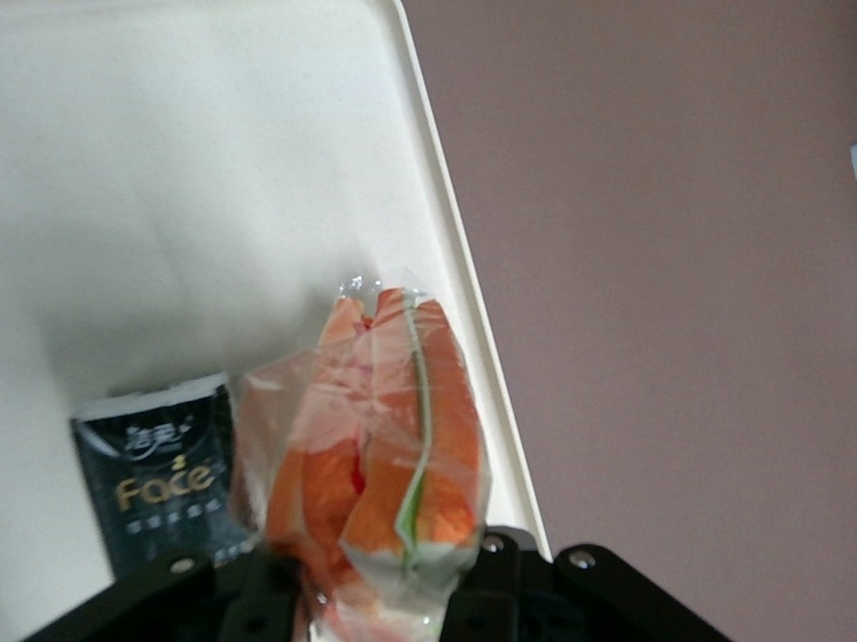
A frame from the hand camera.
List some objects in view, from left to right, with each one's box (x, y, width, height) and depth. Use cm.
1. white plastic tray: [0, 0, 548, 641]; 21.4 cm
2. black tissue packet: [71, 374, 177, 204]; 18.8 cm

